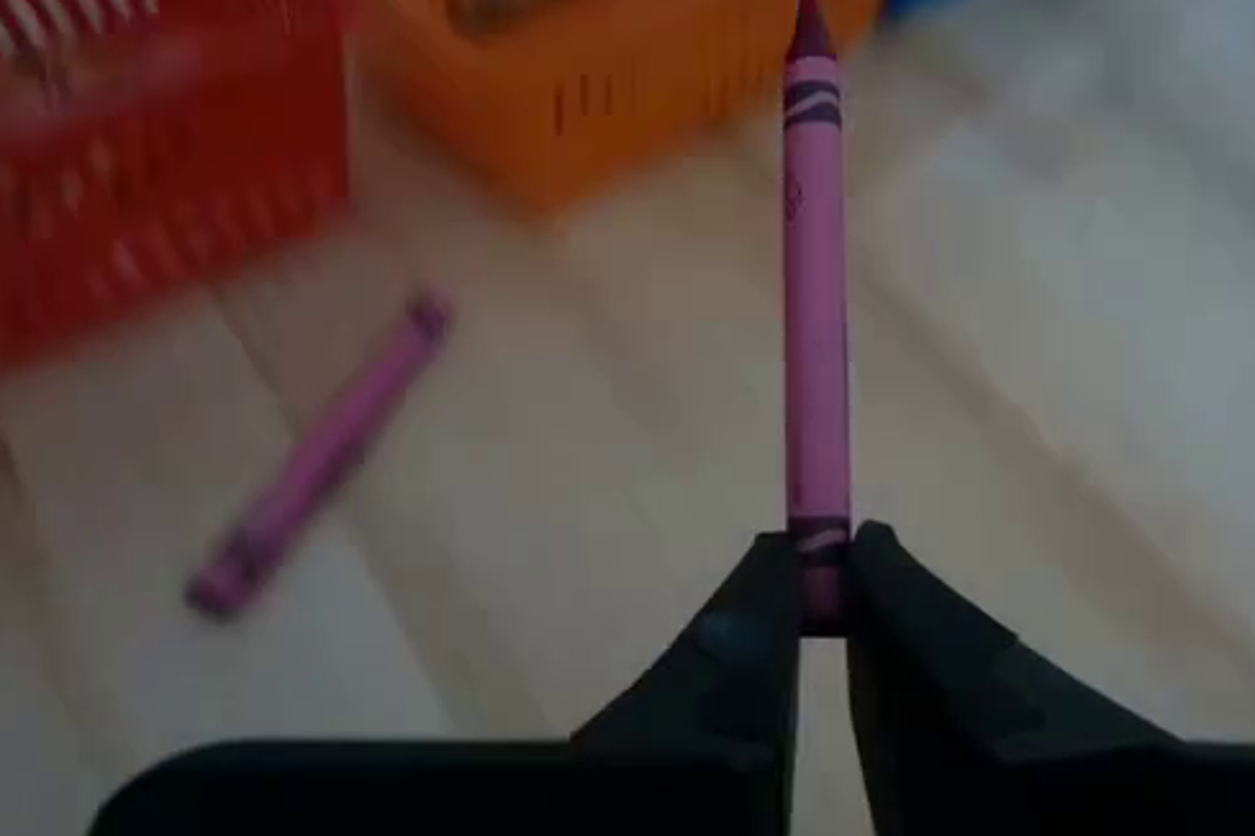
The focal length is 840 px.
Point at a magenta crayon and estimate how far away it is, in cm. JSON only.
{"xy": [224, 588], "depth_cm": 15.2}
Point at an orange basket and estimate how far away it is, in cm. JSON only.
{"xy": [560, 93], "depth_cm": 18.6}
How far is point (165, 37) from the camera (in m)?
0.221
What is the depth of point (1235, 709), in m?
0.168
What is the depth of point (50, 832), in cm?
13.2
